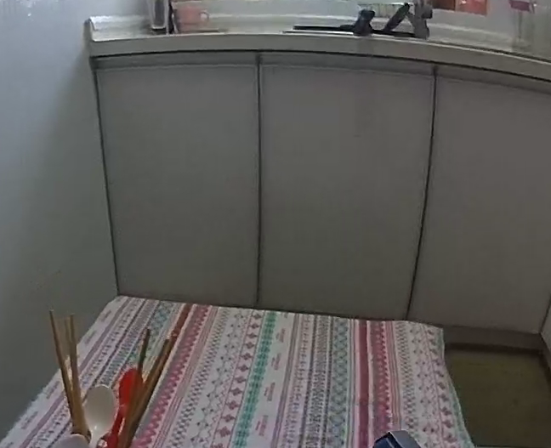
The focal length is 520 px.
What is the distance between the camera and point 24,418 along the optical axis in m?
0.630

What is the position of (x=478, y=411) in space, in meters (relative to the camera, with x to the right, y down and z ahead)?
(0.516, 0.431, 1.159)

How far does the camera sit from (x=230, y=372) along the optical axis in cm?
77.5

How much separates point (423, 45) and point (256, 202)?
0.562 m

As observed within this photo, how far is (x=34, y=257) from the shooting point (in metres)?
0.998

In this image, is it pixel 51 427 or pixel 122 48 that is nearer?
pixel 51 427

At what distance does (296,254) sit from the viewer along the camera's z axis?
4.406 feet

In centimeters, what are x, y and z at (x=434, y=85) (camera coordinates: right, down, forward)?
(37.5, -32.0, 114.9)

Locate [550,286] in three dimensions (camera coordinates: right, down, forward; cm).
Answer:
(76.1, 14.2, 128.6)

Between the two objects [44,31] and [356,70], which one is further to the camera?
[356,70]

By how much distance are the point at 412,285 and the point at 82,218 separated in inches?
33.52

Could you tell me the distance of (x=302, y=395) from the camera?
0.734 m

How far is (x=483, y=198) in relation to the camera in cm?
122.8

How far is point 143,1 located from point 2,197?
0.923 meters

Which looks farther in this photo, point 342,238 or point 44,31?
point 342,238

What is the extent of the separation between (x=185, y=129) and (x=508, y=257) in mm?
879

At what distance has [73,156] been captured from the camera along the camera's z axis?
44.98 inches

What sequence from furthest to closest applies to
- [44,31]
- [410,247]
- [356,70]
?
1. [410,247]
2. [356,70]
3. [44,31]

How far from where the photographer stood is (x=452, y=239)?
127.7 cm

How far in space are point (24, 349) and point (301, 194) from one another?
0.734 metres

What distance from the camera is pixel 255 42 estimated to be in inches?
45.12

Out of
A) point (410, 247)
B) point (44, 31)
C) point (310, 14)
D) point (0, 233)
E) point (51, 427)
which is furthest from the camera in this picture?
point (310, 14)

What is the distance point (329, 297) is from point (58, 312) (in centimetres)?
69.1
